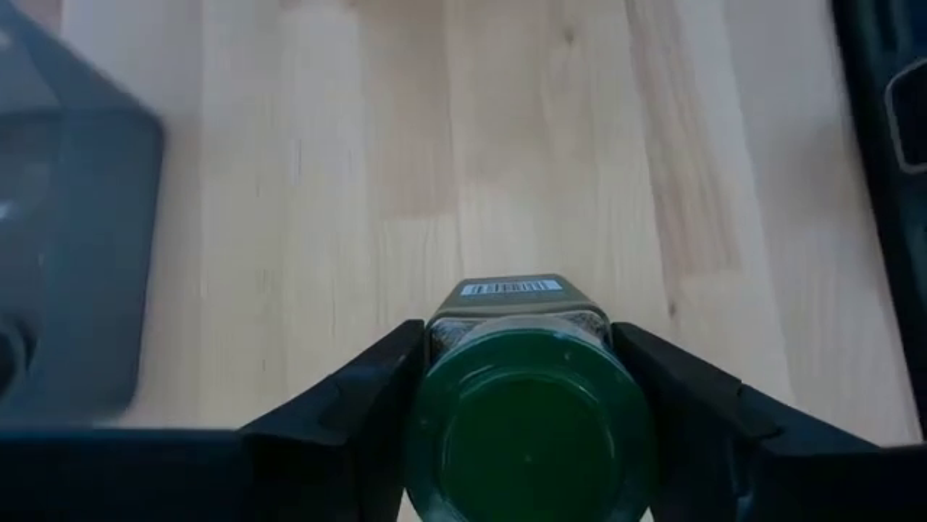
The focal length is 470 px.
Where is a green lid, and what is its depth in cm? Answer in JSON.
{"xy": [529, 441], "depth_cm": 7.5}
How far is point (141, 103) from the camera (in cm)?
24.3
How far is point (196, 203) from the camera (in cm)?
25.3
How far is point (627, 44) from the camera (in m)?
0.237
